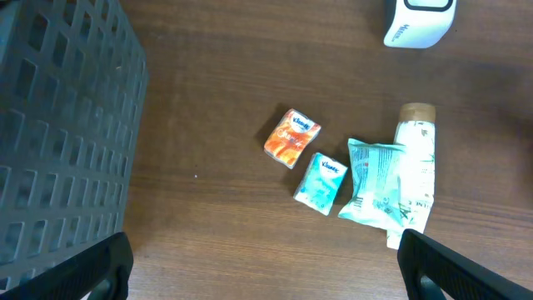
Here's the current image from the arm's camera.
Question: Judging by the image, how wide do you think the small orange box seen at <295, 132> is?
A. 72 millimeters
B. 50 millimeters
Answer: B

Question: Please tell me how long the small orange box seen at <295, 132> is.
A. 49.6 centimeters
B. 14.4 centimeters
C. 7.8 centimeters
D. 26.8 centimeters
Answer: C

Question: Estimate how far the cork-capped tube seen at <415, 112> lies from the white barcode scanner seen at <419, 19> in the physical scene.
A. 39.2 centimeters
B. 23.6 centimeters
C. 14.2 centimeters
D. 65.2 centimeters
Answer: C

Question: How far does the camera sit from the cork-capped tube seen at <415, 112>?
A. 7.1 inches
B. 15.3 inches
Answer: B

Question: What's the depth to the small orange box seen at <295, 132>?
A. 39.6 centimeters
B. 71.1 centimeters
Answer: A

